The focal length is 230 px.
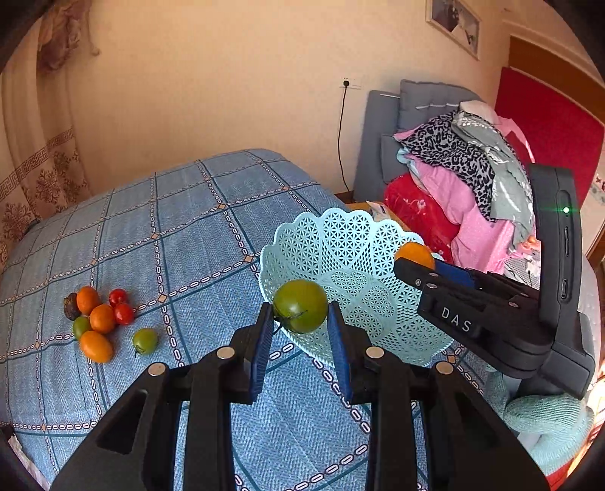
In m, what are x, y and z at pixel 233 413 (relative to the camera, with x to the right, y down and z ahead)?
(-0.063, 0.154, 0.173)

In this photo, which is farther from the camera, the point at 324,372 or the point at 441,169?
the point at 441,169

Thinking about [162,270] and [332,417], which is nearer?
[332,417]

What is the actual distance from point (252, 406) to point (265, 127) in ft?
4.145

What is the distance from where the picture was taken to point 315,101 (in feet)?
3.766

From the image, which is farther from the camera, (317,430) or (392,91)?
(392,91)

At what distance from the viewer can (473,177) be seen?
34.60 inches

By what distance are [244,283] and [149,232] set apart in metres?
0.207

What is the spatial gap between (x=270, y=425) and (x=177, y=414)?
0.151 metres

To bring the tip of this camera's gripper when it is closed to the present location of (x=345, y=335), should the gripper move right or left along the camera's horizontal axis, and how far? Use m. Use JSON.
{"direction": "right", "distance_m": 0.018}

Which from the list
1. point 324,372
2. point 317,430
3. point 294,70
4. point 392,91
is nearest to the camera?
point 317,430

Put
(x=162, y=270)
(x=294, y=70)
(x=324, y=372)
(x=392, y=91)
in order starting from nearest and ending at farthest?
1. (x=324, y=372)
2. (x=162, y=270)
3. (x=294, y=70)
4. (x=392, y=91)

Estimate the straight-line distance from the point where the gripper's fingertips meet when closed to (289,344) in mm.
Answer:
117

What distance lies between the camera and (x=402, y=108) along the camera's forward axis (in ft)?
3.963

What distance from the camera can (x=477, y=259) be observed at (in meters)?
0.925

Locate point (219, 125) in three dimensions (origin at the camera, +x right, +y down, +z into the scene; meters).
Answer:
(-0.410, -0.632, 1.010)

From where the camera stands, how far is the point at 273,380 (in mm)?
199

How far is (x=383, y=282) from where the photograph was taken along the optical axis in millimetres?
289

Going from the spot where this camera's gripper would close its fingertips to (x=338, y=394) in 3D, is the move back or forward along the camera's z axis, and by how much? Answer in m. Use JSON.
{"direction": "forward", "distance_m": 0.055}

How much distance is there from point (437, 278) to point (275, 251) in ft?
0.529

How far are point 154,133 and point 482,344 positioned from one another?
1.269 metres

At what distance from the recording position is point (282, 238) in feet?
0.852

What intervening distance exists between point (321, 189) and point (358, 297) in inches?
9.86

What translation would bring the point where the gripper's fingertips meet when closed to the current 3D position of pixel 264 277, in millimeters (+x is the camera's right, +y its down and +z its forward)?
(-32, -10, 74)

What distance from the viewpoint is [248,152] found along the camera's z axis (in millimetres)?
576

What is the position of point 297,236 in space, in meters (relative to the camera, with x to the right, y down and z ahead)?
(-0.004, -0.016, 0.277)

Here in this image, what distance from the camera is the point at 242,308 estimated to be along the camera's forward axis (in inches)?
10.05
